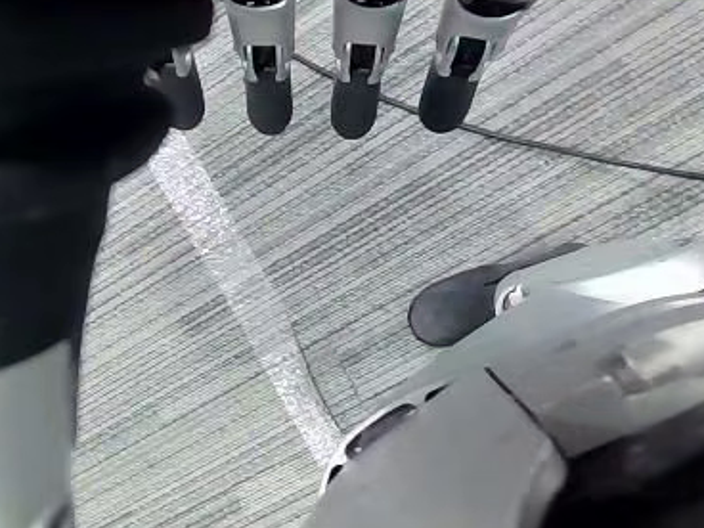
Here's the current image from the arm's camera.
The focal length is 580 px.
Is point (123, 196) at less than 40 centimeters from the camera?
no
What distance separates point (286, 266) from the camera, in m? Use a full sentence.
Relative to the camera, point (286, 266) sits at a depth of 0.607 meters.
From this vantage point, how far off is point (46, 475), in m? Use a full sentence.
The camera is separated from point (46, 475) by 0.066 meters.
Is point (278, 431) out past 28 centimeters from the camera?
yes
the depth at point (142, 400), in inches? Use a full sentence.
Point (142, 400) appears at a camera distance of 24.5 inches.
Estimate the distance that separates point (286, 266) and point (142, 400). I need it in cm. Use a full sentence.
The actual distance between point (286, 266) and point (142, 400) is close to 22.1 centimeters.
